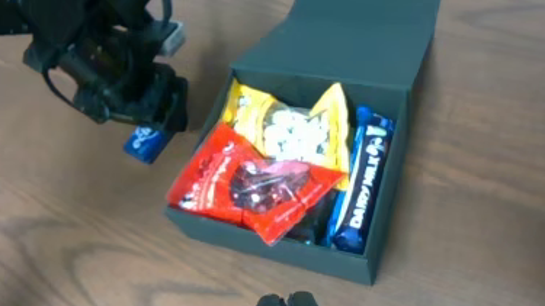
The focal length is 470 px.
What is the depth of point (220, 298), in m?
0.477
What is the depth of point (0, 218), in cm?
58.9
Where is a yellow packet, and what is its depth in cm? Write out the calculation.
Pixel: (301, 135)
Edge pixels: (240, 133), (346, 136)
Apparent size = sqrt((346 - 240)**2 + (136 - 133)**2) = 106 px
Real size ~ 11.4 cm
Distance = focal length * real size / apparent size = 470 * 11.4 / 106 = 50.5 cm
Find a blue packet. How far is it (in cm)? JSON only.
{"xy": [349, 222], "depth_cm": 44.0}
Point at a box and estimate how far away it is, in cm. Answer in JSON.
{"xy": [352, 36], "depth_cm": 59.0}
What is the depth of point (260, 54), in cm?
54.9
